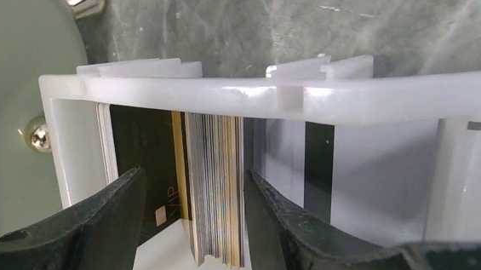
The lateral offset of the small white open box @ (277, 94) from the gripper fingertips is 1.7 centimetres right.
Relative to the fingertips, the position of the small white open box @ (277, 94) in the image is higher.
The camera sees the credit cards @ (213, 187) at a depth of 16.2 centimetres.
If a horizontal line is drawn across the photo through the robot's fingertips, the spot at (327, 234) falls below it.
